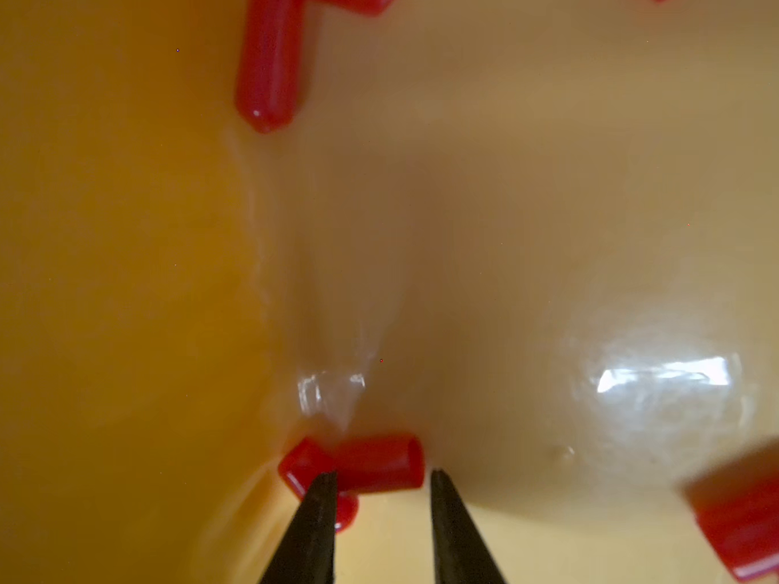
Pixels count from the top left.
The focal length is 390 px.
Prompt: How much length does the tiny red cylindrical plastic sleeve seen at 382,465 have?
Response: 22 millimetres.

